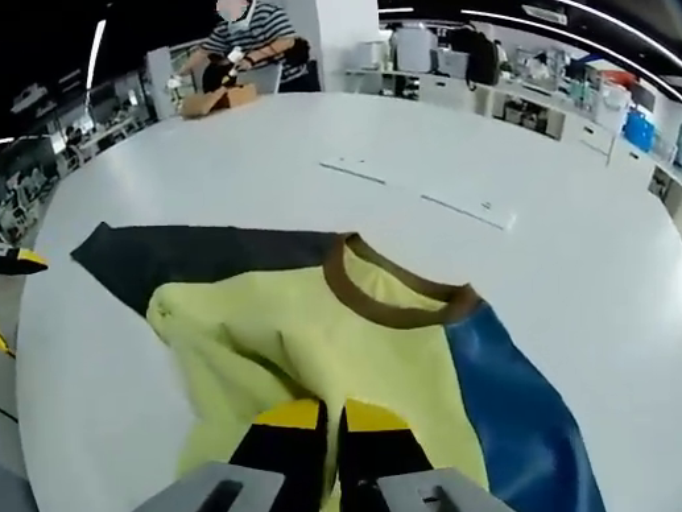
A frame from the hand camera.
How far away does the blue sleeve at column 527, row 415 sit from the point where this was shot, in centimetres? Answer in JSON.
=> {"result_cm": 13.1}
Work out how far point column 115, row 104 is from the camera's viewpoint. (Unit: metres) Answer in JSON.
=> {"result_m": 3.394}
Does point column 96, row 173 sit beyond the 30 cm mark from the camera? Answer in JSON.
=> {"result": true}
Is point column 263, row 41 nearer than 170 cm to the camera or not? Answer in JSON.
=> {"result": true}
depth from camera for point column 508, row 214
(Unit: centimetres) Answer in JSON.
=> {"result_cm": 30.3}
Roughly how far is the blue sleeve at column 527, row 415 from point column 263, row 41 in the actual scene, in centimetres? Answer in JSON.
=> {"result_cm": 158.5}
